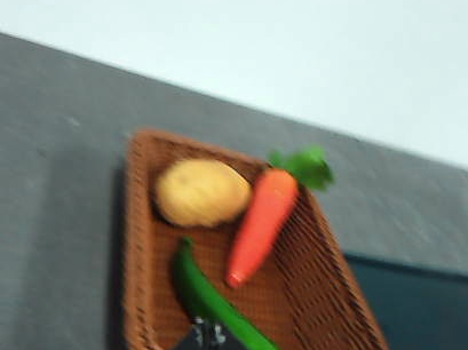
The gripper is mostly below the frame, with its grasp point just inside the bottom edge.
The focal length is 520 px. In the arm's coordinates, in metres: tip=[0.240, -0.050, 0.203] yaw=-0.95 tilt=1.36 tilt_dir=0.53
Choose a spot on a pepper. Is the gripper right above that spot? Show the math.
Pepper: at (219, 303)
Where the gripper would land: below the picture
Error right in the picture ≈ 0.065 m
Error up in the picture ≈ 0.192 m
Picture right, in the arm's axes = (cos(yaw), sin(yaw)) = (cos(-0.95), sin(-0.95)) = (0.582, -0.813)
Picture up, in the arm's axes = (-sin(yaw), cos(yaw)) = (0.813, 0.582)
Move = error right × picture right + error up × picture up = 0.065 × (0.582, -0.813) + 0.192 × (0.813, 0.582) = (0.194, 0.059) m
New position = tip + move = (0.240, -0.050) + (0.194, 0.059) = (0.434, 0.009) m
Distance to move = √(0.194² + 0.059²) = 0.203 m
Lined up (within 0.02 m)? 0.203 ≥ 0.02, so no
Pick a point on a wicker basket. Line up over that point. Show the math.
Wicker basket: at (316, 315)
Where the gripper would land: below the picture
Error right in the picture ≈ 0.153 m
Error up in the picture ≈ 0.221 m
Picture right, in the arm's axes = (cos(yaw), sin(yaw)) = (cos(-0.95), sin(-0.95)) = (0.582, -0.813)
Picture up, in the arm's axes = (-sin(yaw), cos(yaw)) = (0.813, 0.582)
Move = error right × picture right + error up × picture up = 0.153 × (0.582, -0.813) + 0.221 × (0.813, 0.582) = (0.269, 0.004) m
New position = tip + move = (0.240, -0.050) + (0.269, 0.004) = (0.509, -0.046) m
Distance to move = √(0.269² + 0.004²) = 0.269 m
Already lined up (within 0.02 m)? 0.269 ≥ 0.02, so no
